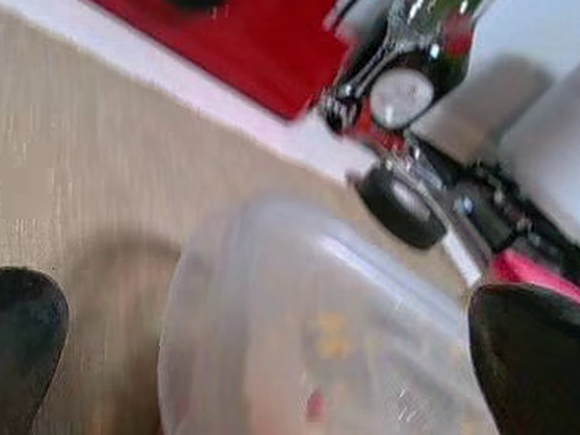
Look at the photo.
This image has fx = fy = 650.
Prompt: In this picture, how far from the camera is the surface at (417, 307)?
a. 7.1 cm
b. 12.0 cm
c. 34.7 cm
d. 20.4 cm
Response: d

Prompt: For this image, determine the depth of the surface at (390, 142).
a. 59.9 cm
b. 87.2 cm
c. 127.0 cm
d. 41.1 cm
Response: a

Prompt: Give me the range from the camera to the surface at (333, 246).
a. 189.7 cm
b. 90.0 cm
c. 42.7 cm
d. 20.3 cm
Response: d

